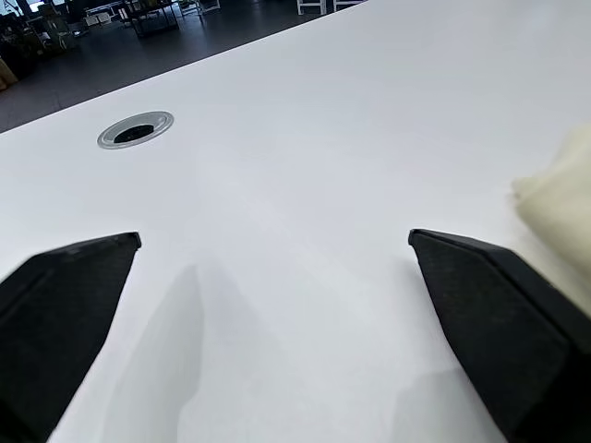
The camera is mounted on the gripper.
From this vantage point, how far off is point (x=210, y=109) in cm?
24.3 centimeters
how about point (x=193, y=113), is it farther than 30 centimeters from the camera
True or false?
false
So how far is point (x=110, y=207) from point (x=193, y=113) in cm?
11.7 centimeters
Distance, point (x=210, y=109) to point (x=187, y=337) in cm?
20.5 centimeters
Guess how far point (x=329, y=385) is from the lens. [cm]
8.7 centimeters
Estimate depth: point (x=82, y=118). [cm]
27.6 centimeters
